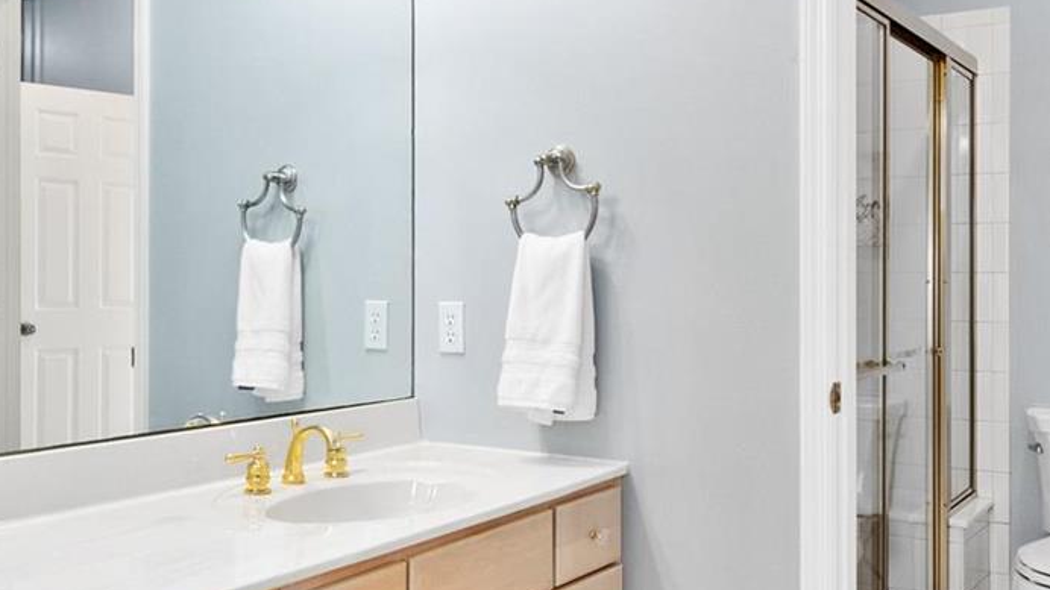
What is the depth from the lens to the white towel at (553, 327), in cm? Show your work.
Opposite edges: (548, 235), (545, 424)
True size across the view ~ 38.7 cm
Apparent size = sqrt((548 - 545)**2 + (424 - 235)**2) = 189 px
Focal length ~ 1080 px
Depth = focal length * true size / apparent size = 1080 * 38.7 / 189 = 221.1 cm
